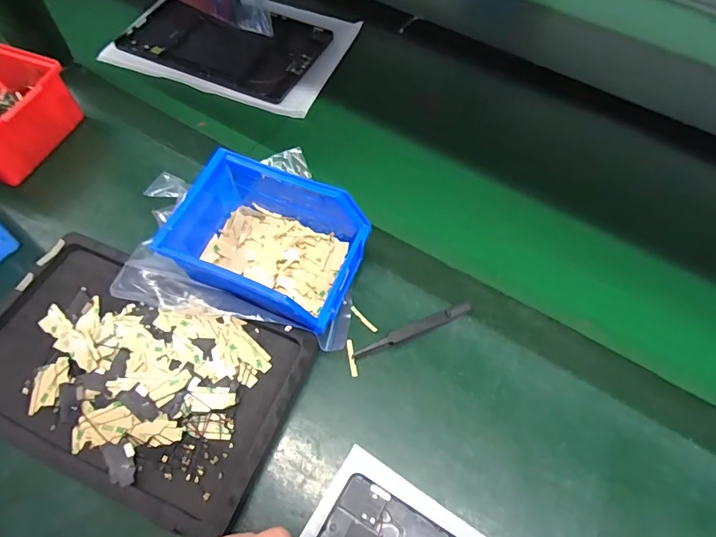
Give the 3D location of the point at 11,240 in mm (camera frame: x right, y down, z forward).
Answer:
(-331, -26, 422)

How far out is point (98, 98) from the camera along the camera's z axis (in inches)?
21.95

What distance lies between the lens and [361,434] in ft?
1.108

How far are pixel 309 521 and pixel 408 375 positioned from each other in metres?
0.128

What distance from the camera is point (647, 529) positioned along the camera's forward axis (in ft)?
1.035

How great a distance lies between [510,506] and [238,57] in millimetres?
607

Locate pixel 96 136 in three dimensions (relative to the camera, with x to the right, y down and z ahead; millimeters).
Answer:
(-304, -153, 514)

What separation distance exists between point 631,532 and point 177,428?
0.335 meters

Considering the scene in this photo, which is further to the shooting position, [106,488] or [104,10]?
[104,10]

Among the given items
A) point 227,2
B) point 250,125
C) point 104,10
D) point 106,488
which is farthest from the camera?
point 104,10

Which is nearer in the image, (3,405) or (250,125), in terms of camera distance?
(3,405)

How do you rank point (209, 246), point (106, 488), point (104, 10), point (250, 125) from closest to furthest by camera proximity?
point (106, 488) → point (209, 246) → point (250, 125) → point (104, 10)

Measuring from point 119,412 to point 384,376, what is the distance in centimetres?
20.1

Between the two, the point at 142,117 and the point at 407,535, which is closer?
the point at 407,535

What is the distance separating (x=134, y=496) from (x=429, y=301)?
266 mm

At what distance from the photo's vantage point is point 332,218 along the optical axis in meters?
0.401

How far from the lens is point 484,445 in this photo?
0.339 metres

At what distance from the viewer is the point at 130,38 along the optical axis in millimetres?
626

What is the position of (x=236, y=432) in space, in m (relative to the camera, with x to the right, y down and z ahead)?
(-0.090, 0.121, 0.325)

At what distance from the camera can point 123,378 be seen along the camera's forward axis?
1.113ft

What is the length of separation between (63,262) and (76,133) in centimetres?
20.4

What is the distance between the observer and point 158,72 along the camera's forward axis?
600 millimetres

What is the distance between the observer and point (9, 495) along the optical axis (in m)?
0.312
